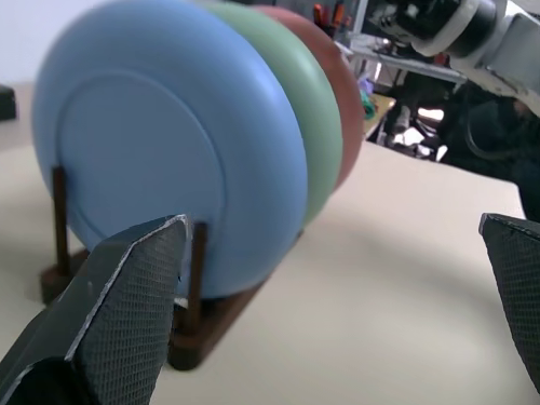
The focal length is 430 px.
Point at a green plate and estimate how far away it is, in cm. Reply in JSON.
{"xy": [291, 61], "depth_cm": 26.3}
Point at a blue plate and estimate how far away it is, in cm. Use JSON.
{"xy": [163, 117], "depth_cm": 20.7}
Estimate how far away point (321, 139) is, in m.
0.272
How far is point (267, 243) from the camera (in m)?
0.227
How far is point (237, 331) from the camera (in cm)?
29.9
